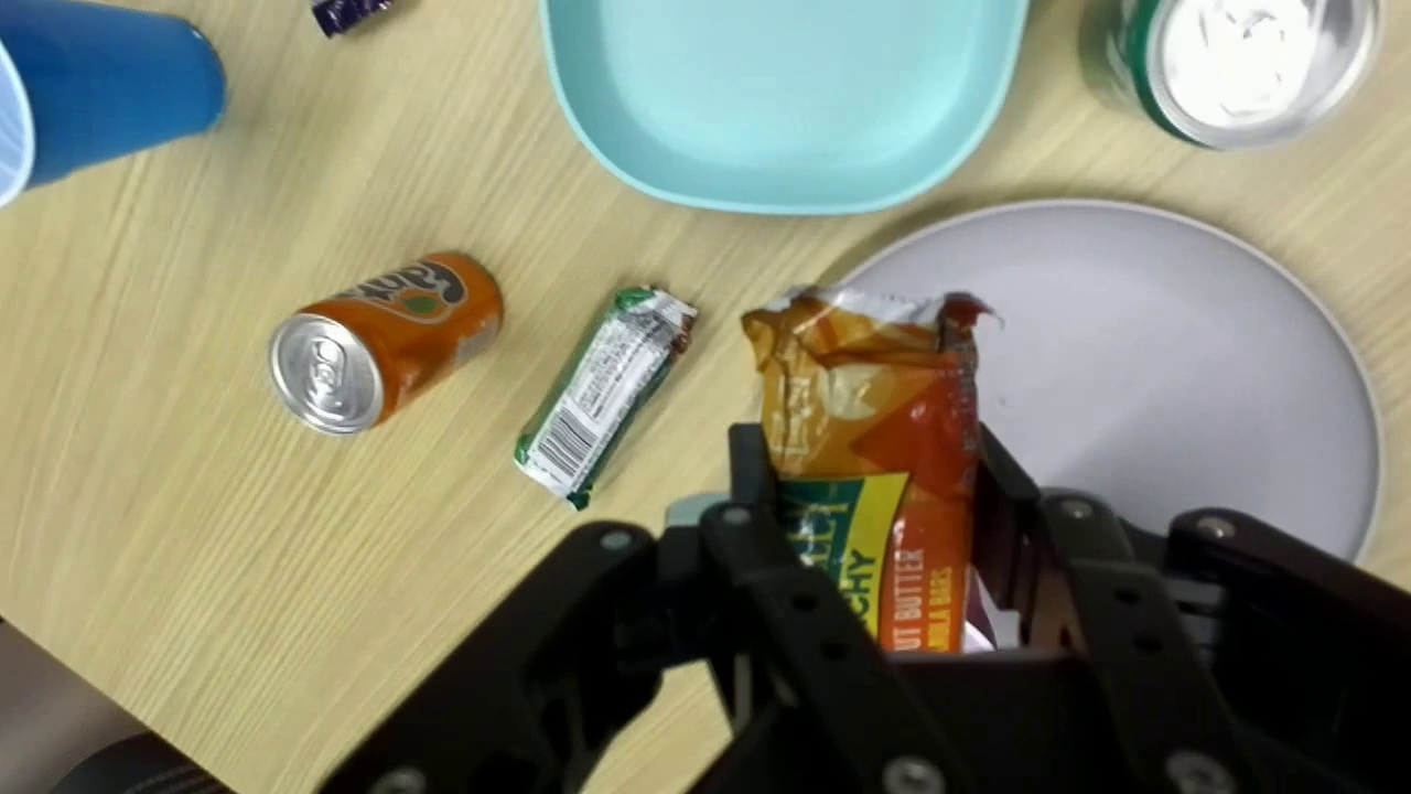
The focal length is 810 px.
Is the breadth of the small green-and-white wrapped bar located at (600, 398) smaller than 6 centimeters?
yes
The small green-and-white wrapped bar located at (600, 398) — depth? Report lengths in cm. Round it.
39 centimeters
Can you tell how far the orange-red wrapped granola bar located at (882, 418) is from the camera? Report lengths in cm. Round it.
14 centimeters
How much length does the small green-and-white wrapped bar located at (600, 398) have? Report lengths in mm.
118 millimeters
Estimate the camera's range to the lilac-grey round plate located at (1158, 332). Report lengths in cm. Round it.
34 centimeters
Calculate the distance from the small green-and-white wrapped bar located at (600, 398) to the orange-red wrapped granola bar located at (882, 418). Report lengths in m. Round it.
0.26 meters
